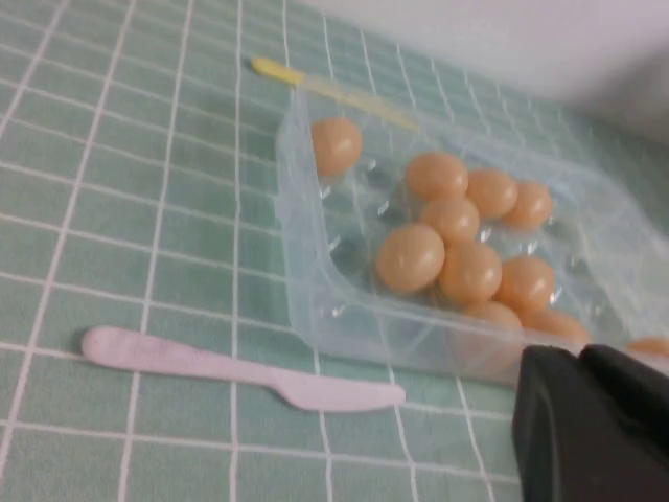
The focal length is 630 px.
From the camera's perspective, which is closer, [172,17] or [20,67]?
[20,67]

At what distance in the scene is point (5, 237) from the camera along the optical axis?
32.7cm

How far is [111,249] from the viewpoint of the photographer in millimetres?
349

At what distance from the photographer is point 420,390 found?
372mm

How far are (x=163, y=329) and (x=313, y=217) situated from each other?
9.8 centimetres

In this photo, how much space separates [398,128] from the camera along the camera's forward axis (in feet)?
1.72

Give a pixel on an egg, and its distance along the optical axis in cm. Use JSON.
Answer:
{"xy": [411, 255], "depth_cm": 39.6}

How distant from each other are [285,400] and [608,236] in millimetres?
360

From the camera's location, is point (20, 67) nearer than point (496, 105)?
Yes

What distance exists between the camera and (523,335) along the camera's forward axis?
36.9cm

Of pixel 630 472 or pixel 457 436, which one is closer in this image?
pixel 630 472

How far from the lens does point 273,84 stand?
534 mm

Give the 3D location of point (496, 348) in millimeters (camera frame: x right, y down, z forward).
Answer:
(91, 52, 364)

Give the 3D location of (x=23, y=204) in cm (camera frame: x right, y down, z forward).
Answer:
(-16.9, -2.9, 34.5)

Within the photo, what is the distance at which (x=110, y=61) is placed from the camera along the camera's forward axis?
0.46m

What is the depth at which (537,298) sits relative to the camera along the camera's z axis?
0.43m

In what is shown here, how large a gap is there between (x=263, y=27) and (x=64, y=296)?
14.81 inches

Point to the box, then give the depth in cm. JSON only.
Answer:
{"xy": [303, 261], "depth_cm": 35.1}

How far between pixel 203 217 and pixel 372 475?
0.600 ft
